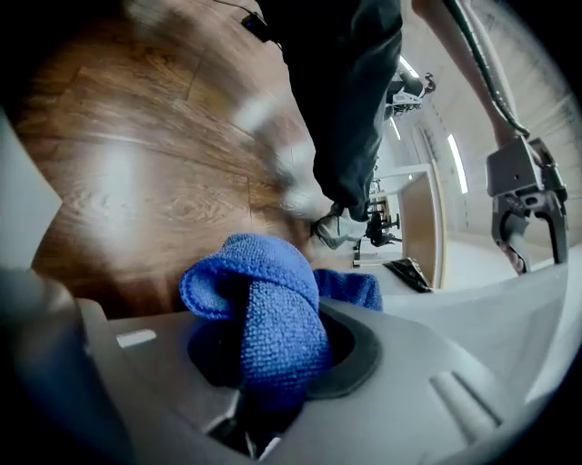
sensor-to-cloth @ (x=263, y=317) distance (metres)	0.06
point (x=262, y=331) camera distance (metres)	0.05
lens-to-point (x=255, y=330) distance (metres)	0.05
